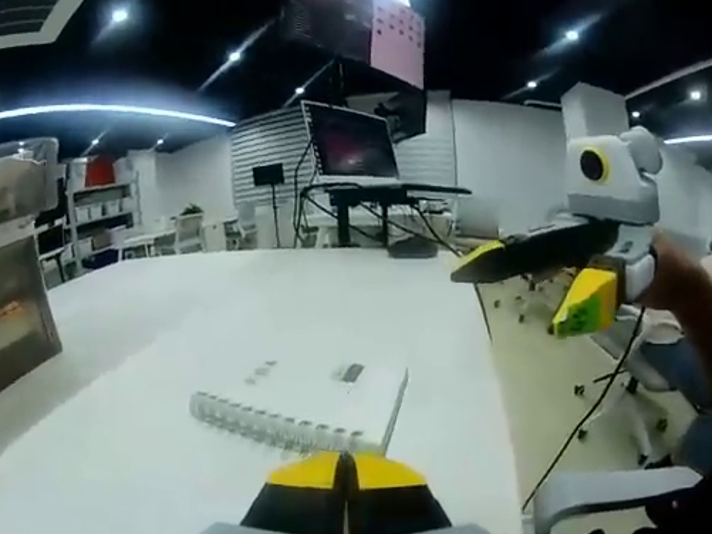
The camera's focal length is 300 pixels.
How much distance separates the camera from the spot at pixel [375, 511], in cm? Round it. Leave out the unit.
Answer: 6
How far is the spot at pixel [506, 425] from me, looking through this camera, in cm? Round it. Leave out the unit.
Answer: 13
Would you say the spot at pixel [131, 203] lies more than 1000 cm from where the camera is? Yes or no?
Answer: no
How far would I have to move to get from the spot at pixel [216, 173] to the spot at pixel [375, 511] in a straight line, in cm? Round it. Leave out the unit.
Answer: 589
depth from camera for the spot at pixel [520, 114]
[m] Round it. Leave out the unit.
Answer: 3.77
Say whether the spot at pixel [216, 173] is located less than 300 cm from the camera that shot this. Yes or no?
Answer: no
